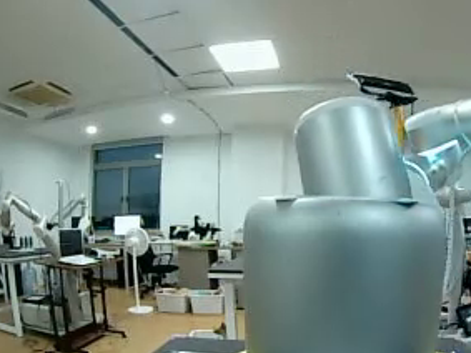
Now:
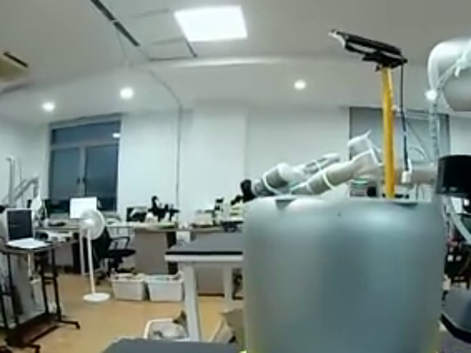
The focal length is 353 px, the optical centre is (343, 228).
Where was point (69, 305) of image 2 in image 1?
[115, 316]
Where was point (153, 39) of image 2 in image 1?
[191, 70]
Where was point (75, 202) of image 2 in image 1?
[119, 219]
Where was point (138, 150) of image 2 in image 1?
[180, 171]
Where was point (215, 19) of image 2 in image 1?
[248, 52]
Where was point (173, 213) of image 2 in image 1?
[215, 232]
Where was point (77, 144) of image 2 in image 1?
[120, 164]
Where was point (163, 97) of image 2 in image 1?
[203, 122]
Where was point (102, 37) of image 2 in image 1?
[142, 69]
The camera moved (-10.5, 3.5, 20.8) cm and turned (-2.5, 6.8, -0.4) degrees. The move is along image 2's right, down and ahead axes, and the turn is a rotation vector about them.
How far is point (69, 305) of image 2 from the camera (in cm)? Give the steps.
Match in image 1: (115, 316)
Lens distortion: too large to triangulate
Depth ≈ 271.4 cm
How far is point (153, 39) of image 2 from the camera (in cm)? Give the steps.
Match in image 1: (191, 70)
Lens distortion: too large to triangulate
Depth ≈ 266.7 cm
